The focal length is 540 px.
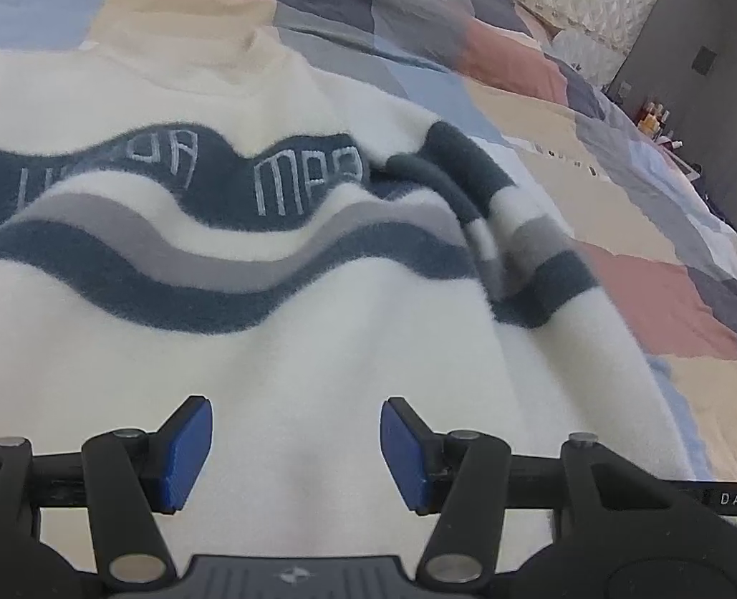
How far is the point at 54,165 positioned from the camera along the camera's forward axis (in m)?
0.311

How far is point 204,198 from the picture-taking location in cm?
32.4

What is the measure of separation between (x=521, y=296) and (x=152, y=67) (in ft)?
1.269

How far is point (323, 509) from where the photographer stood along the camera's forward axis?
0.736 ft

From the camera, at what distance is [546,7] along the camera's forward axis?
1.119 m

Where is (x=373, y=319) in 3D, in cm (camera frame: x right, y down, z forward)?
(0.3, 1.0, 27.5)

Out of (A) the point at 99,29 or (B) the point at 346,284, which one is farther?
(A) the point at 99,29

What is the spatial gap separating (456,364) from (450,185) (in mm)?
169

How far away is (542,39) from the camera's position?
1.082 metres

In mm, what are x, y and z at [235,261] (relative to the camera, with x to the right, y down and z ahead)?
(-79, -22, 312)

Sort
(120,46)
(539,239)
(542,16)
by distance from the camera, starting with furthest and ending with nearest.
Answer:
1. (542,16)
2. (120,46)
3. (539,239)

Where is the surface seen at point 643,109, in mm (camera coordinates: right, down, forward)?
(838, -550, 1377)

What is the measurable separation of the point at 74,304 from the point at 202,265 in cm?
9.0

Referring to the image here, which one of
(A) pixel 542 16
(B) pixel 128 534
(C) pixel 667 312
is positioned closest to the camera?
(B) pixel 128 534

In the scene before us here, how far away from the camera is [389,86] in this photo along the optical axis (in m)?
0.671

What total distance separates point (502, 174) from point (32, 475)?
0.396m

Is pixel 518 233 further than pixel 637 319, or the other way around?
pixel 637 319

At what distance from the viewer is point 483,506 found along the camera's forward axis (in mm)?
77

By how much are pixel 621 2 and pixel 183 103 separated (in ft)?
4.169

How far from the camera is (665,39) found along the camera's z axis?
124.9cm

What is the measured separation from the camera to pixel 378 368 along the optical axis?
0.273 meters

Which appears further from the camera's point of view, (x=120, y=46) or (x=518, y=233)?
(x=120, y=46)

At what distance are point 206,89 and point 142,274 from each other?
26.6 centimetres
